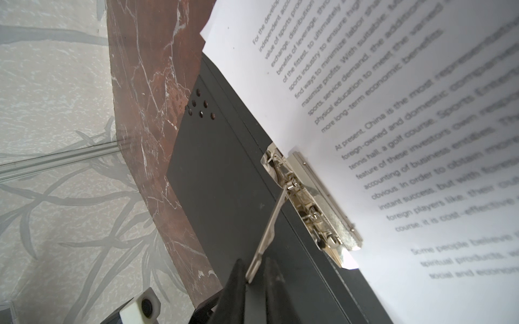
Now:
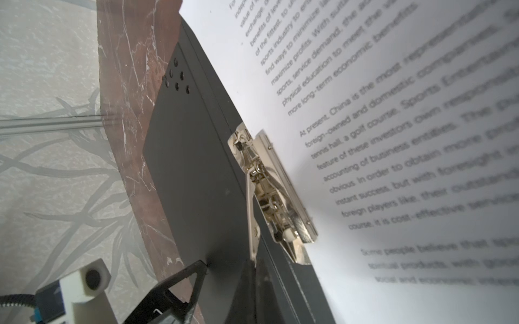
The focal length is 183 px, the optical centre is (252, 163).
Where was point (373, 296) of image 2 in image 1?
[426, 291]
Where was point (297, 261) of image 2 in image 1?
[343, 266]
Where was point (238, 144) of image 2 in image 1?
[271, 162]
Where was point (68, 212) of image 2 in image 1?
[97, 237]
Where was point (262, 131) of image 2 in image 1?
[295, 149]
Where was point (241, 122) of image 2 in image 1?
[271, 142]
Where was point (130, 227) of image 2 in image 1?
[155, 244]
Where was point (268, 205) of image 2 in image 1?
[308, 216]
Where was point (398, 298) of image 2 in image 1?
[453, 290]
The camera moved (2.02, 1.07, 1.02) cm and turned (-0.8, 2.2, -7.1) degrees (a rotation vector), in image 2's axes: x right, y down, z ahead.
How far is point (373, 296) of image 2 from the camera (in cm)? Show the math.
Same point in image 1: (426, 291)
Lens distortion: small, but non-square pixels can throw off triangulation
Depth by eye ≈ 9.4 cm
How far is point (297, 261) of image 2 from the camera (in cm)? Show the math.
Same point in image 1: (343, 266)
Lens distortion: small, but non-square pixels can throw off triangulation
Depth by eye ≈ 12.2 cm
